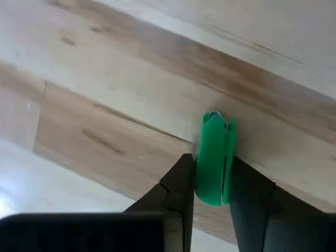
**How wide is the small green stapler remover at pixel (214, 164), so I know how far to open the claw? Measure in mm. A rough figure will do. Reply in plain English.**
About 14 mm, judging by the image.

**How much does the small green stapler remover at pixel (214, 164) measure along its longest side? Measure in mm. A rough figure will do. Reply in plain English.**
Roughly 37 mm.

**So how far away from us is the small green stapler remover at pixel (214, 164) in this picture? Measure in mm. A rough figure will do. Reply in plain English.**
Somewhere near 89 mm.

